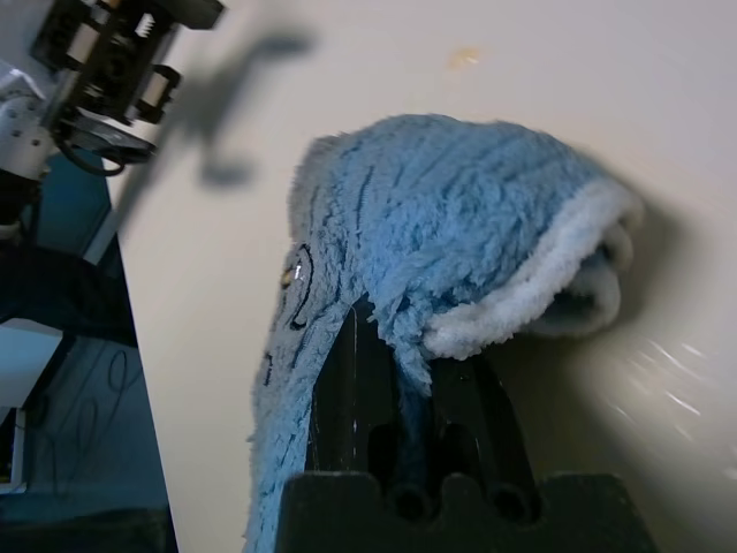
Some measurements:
measured depth of the rag @ [449, 220] ... 0.10 m.
camera-nearest of the spot at pixel [601, 296] and the spot at pixel [329, 502] ... The spot at pixel [329, 502].
the spot at pixel [416, 290] observed depth ... 0.10 m.
lens-to-spot at pixel [341, 400] distance ... 0.08 m.
the spot at pixel [486, 401] depth estimate ... 0.08 m.
depth to the spot at pixel [498, 286] ... 0.09 m.
